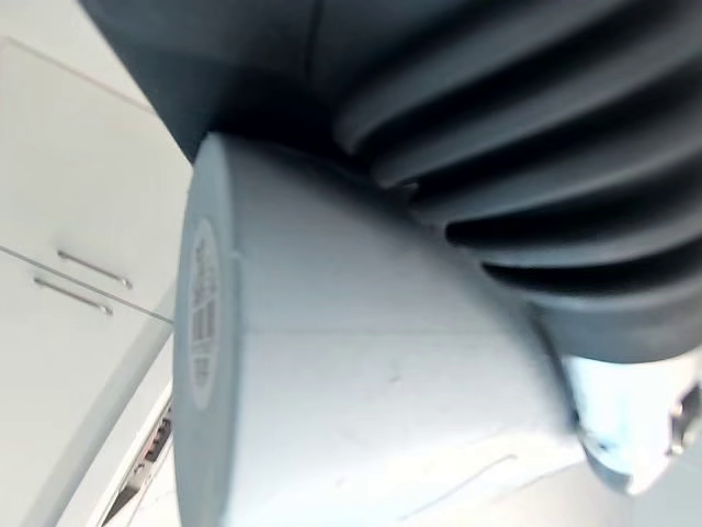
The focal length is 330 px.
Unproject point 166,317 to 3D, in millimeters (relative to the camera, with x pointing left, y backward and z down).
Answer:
(353, -606, 82)

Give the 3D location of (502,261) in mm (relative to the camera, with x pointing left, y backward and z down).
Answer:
(-28, -66, -2)

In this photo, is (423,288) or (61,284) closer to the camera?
(423,288)

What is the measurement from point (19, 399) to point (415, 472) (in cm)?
74.4

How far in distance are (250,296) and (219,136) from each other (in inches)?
1.50

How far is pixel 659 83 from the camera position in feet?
0.145

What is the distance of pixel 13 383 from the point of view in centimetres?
53.2

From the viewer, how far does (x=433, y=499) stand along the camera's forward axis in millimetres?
67

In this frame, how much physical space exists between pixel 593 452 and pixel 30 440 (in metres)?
0.758

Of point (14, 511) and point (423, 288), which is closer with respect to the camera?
point (423, 288)

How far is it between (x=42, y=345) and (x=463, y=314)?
74.5cm

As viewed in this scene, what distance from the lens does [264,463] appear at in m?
0.052

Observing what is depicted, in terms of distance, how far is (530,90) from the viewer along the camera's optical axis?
0.048m

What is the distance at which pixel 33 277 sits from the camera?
578 millimetres

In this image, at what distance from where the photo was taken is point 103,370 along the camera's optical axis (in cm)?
56.4

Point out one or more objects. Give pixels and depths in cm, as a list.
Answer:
- white cup (362, 374): 6.1 cm

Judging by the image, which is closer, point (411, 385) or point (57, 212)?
point (411, 385)

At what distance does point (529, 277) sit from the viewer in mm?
69
